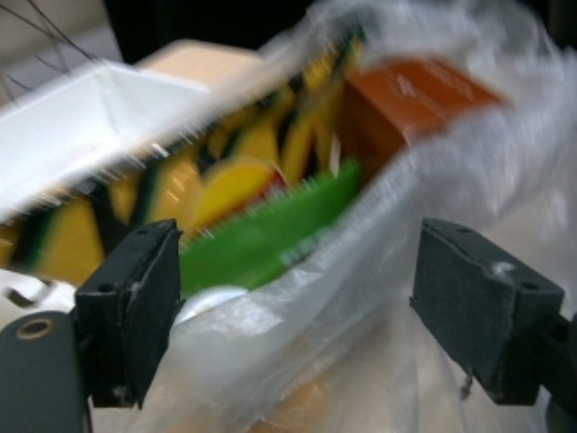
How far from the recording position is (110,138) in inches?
18.78

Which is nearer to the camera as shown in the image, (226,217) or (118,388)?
(118,388)

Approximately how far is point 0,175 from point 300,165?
362 millimetres

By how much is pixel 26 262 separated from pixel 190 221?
0.06m

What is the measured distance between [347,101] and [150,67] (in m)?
0.54

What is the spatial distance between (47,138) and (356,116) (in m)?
0.39

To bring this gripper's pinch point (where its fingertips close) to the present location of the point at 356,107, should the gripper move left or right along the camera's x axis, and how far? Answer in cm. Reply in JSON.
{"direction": "right", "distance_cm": 2.5}

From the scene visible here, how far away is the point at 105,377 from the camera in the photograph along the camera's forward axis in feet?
0.21

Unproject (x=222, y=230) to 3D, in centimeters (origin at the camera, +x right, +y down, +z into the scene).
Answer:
(-2.6, 0.5, 15.3)

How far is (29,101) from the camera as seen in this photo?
0.39 metres

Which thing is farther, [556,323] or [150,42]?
[150,42]

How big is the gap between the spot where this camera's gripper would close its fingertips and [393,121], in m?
0.06

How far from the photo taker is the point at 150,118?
473 millimetres

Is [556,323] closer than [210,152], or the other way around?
[556,323]

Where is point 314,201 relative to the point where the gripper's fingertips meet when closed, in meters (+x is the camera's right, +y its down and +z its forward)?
(0.008, -0.014, 0.060)

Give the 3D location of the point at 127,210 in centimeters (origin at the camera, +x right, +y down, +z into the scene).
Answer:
(-5.5, -0.2, 13.1)

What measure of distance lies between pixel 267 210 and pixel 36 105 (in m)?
0.37

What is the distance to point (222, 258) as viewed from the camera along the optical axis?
0.16 metres

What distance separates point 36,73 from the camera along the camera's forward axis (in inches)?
69.20

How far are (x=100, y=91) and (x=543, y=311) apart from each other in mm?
507

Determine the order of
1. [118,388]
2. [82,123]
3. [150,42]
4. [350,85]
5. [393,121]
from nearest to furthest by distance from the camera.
[118,388]
[393,121]
[350,85]
[82,123]
[150,42]

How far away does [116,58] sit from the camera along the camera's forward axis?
5.131 feet

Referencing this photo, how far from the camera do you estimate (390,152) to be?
154 millimetres

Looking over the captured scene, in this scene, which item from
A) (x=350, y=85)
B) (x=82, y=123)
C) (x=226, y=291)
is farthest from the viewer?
(x=82, y=123)

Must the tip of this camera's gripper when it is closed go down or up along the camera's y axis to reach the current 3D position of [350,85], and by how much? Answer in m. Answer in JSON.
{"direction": "up", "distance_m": 0.064}

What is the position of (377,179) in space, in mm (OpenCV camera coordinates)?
(36, -15, 162)

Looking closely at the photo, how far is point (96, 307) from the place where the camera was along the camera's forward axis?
61 mm
